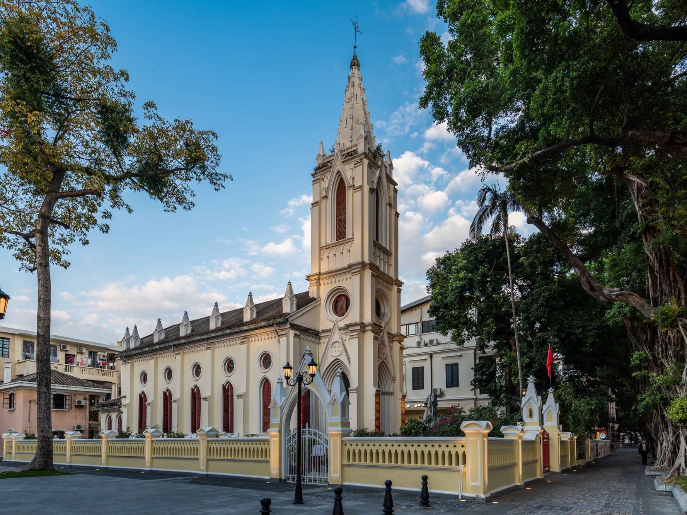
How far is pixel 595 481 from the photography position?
18062 millimetres

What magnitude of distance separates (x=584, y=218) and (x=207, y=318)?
27084 millimetres

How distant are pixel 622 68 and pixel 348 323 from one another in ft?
58.4

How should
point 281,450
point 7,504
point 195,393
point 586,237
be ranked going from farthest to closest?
point 195,393 > point 586,237 > point 281,450 > point 7,504

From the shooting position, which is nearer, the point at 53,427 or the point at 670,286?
the point at 670,286

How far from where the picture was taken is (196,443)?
1969cm

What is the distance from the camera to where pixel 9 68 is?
61.1 ft

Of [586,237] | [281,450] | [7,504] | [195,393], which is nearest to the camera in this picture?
[7,504]

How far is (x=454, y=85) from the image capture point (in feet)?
61.4

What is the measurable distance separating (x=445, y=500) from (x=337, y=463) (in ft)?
13.5

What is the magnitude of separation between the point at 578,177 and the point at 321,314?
15.5 m

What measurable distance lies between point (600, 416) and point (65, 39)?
101 feet

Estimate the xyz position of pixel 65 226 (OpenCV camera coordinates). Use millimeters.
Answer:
(-12147, -1352, 22125)

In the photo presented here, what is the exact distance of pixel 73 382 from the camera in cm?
3875

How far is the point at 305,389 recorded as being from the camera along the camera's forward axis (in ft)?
60.2

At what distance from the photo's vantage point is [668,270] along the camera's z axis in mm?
18891

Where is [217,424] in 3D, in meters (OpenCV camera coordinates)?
(-7.46, 9.85, 29.88)

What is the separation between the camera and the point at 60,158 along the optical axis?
1980cm

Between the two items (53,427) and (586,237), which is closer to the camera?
(586,237)

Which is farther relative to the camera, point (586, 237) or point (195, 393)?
point (195, 393)

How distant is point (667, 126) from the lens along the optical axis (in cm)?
1530

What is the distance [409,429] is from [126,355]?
2518 centimetres

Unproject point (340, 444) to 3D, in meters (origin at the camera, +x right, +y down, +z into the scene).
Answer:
(-0.11, 5.81, 15.71)
